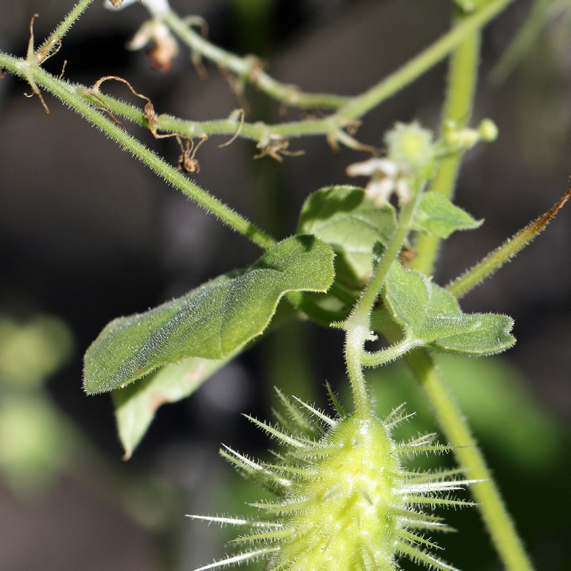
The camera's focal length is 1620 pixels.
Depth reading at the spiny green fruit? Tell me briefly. The camera is 17.9 cm from the spiny green fruit.
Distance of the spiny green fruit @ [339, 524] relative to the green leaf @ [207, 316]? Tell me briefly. The distance is about 2.8 cm.
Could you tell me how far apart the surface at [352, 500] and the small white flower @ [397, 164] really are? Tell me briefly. It comes to 3.7 cm.
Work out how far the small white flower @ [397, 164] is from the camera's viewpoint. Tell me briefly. The depth is 17.3 cm.
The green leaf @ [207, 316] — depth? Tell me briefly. It's roughly 18.3 cm from the lens.
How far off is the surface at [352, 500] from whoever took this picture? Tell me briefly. About 17.8 cm.
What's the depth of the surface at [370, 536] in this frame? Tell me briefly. It's roughly 18.0 cm from the lens.
